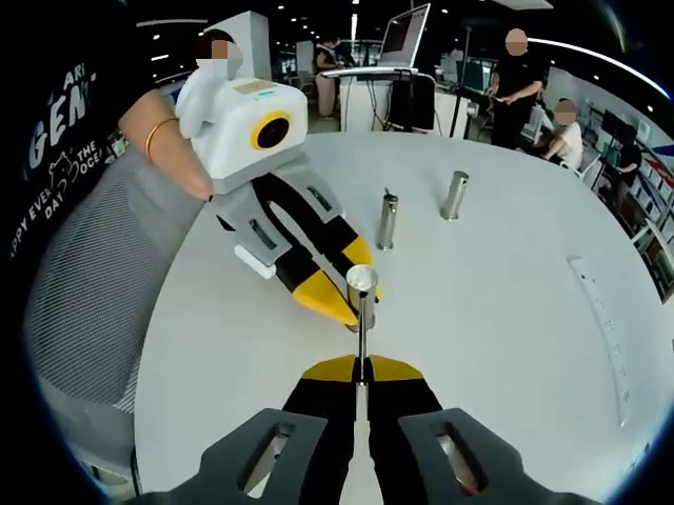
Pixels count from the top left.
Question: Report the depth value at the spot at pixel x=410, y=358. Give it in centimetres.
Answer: Roughly 16.0cm

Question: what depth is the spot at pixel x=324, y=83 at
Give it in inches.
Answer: Roughly 103.3in

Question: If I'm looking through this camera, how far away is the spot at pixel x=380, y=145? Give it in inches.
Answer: Roughly 17.0in

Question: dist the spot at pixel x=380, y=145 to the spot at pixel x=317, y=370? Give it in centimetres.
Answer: Roughly 45.6cm

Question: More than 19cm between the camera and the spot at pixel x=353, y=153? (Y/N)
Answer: Y

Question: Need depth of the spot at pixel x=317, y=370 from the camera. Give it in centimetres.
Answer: Roughly 8.9cm

